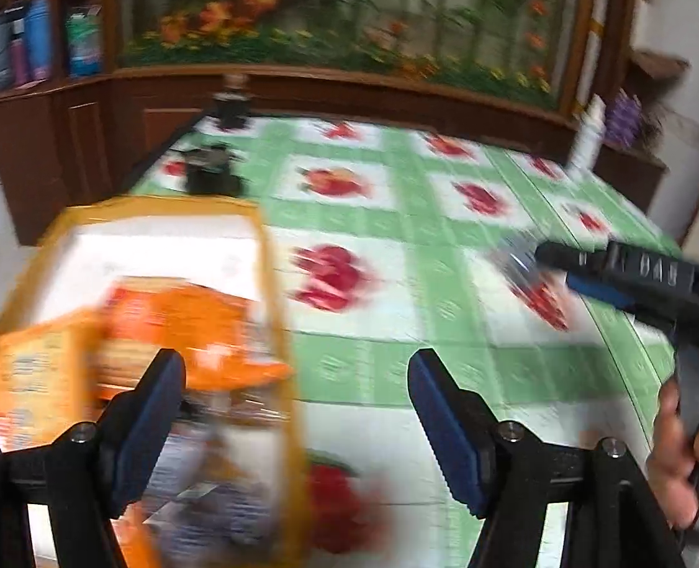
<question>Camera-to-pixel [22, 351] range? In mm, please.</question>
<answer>151 millimeters</answer>
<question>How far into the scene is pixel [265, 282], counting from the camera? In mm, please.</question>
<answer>269 millimeters</answer>
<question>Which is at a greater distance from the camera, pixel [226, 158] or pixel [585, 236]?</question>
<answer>Pixel [585, 236]</answer>
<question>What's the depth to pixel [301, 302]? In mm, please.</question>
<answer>306 millimeters</answer>
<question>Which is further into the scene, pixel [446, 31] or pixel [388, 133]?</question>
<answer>Pixel [446, 31]</answer>
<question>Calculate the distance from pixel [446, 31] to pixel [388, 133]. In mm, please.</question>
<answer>878 millimeters</answer>
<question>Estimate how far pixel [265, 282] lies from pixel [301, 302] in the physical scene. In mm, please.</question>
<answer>46 millimeters</answer>
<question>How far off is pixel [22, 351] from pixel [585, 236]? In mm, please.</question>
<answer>627 millimeters</answer>
